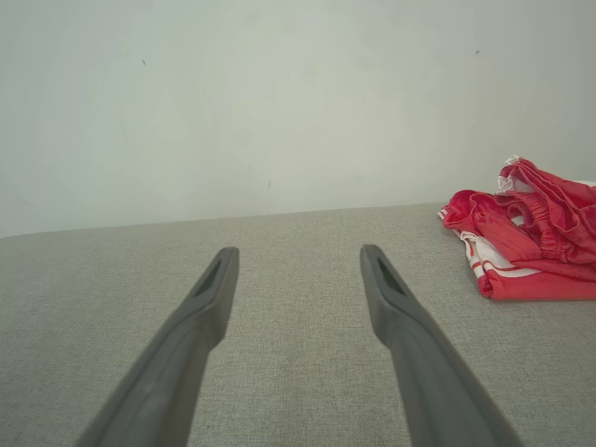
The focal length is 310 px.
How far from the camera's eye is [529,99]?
52.7 centimetres

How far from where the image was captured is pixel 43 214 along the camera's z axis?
72.1 centimetres

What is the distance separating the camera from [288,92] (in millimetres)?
566

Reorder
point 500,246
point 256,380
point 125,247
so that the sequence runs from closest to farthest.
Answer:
point 256,380 < point 500,246 < point 125,247

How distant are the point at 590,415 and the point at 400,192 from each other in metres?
0.492

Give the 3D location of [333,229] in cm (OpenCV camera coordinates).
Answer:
(4.9, 0.8, 41.1)

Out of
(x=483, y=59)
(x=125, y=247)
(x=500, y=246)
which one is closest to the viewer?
(x=500, y=246)

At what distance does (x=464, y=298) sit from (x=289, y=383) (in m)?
0.173

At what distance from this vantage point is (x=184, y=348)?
0.064 m

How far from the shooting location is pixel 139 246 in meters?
0.415

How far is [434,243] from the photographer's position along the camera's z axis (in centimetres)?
34.7

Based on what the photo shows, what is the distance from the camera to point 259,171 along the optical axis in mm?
633

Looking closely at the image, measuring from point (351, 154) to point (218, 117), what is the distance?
264 millimetres

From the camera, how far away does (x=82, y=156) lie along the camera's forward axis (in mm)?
654

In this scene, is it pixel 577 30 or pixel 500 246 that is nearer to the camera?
pixel 500 246

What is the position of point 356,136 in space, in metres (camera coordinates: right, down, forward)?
(0.112, -0.165, 0.586)

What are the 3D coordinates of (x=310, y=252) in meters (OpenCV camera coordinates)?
(0.016, 0.034, 0.357)

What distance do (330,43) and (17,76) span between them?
599 mm

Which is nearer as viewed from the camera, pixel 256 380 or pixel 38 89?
pixel 256 380

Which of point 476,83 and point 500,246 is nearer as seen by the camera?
point 500,246

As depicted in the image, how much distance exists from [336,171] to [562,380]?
0.491m

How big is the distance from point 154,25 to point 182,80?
0.301ft

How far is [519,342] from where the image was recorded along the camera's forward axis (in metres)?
0.216
